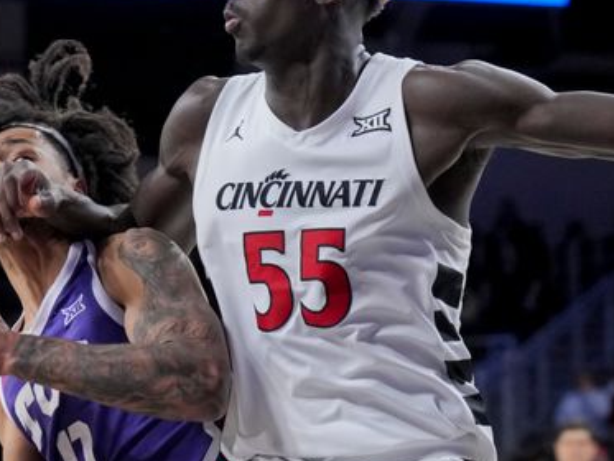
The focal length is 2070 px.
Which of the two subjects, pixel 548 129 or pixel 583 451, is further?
pixel 583 451

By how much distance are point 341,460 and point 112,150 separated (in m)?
1.29

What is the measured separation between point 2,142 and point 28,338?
893 mm

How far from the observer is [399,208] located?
14.9 ft

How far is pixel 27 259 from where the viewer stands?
16.5 ft

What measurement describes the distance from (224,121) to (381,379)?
76 cm

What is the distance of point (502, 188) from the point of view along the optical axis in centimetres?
2822

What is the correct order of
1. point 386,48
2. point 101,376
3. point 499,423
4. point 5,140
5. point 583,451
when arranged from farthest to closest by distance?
point 386,48
point 499,423
point 583,451
point 5,140
point 101,376

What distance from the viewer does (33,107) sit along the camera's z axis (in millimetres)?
5369

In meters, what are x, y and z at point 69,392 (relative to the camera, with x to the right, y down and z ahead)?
(-0.50, 0.34, 4.39)

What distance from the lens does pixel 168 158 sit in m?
4.94

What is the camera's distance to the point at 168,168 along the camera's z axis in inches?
195

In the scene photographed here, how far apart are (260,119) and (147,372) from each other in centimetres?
72

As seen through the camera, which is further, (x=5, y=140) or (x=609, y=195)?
(x=609, y=195)

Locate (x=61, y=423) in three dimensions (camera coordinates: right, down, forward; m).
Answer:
(-0.57, 0.45, 4.88)

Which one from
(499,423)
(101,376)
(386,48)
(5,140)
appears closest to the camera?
(101,376)

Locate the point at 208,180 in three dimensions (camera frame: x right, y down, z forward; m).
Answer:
(-0.22, -0.11, 4.74)

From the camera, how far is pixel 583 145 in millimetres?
4442

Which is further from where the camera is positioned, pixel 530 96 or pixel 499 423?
pixel 499 423

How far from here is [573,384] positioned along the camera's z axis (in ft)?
72.7

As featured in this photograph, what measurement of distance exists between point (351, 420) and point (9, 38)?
19.8m

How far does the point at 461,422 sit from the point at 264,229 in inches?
24.0

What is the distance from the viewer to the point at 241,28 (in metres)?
4.71
